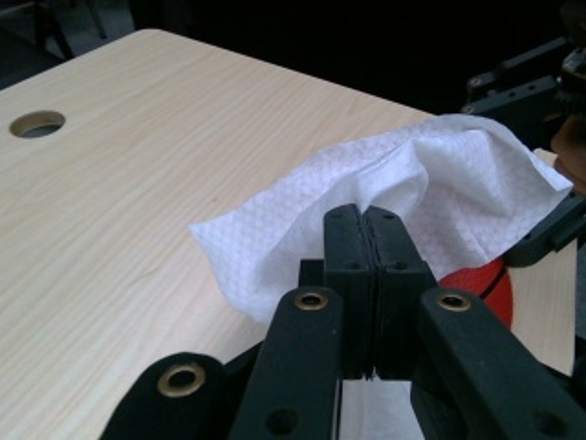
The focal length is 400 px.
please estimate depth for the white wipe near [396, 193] 12.2 cm
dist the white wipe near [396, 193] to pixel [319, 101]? 37.9 cm
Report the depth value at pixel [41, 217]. 33.8 cm
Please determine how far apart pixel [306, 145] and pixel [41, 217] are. 24.3 cm
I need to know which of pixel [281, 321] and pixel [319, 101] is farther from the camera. pixel [319, 101]
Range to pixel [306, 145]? 41.5 cm
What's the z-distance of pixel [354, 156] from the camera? 14.6 cm
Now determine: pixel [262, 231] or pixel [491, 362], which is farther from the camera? pixel [262, 231]
